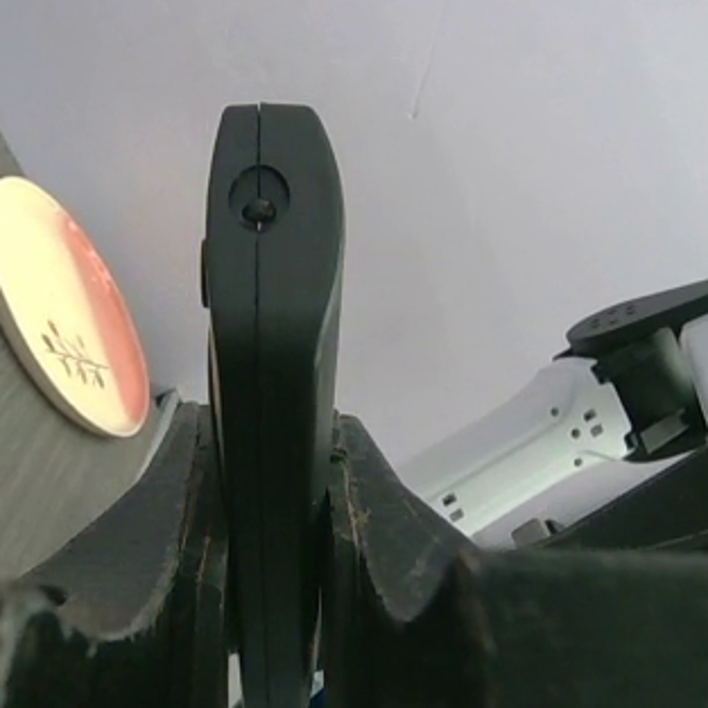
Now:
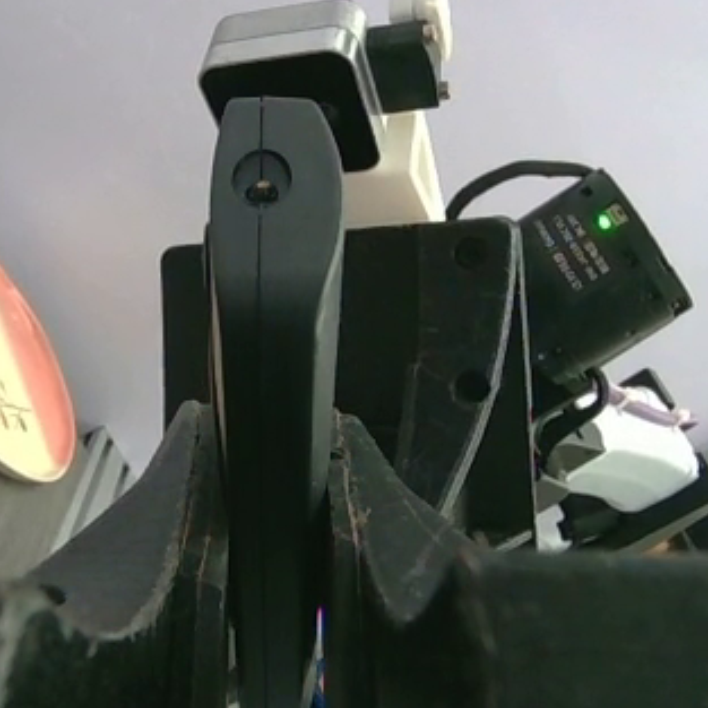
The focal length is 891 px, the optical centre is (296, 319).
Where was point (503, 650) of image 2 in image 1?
on the gripper
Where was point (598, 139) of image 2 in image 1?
[681, 117]
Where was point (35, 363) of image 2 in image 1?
[111, 322]
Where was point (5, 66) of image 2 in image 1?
[89, 30]
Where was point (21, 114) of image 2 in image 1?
[103, 77]
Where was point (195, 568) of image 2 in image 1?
on the gripper
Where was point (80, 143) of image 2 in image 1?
[159, 107]
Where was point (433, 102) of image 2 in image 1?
moved
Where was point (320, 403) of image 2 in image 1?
on the gripper
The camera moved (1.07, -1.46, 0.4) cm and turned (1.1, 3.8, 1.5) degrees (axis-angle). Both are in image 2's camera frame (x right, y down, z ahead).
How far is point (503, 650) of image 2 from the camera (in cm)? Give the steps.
Match in image 1: it moves with the camera, so can't triangulate
Depth ≈ 3.4 cm
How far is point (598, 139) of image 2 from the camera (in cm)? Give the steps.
Match in image 1: (681, 117)
Lens distortion: small
Without the rotation = (681, 117) rotated by (-1.1, -3.8, -1.5) degrees = (606, 131)
Parallax in x = 606 − 598 = 8 px, too small to triangulate
Depth ≈ 75.7 cm
